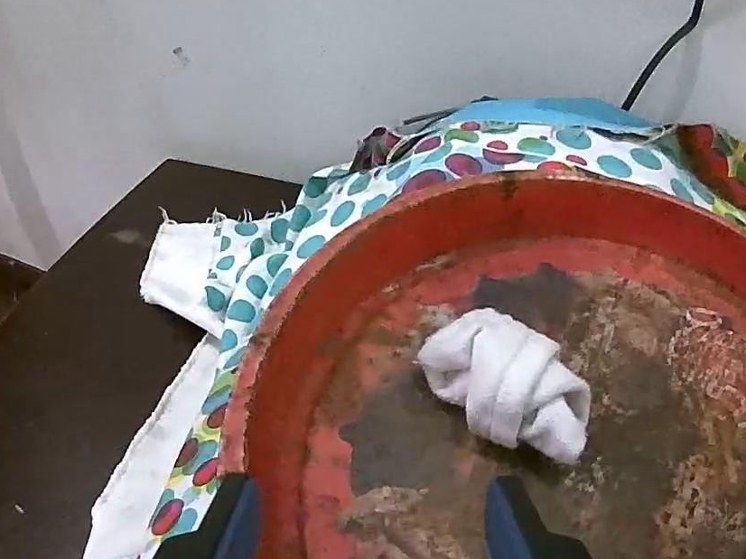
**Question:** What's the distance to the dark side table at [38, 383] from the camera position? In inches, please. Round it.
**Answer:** 16 inches.

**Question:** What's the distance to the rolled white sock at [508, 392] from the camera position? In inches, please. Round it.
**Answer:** 8 inches.

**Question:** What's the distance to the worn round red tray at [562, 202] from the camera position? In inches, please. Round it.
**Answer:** 11 inches.

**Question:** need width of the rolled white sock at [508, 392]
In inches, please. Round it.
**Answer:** 2 inches.

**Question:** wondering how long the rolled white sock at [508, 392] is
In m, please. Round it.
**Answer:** 0.07 metres.

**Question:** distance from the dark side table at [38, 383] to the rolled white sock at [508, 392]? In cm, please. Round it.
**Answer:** 40 centimetres.

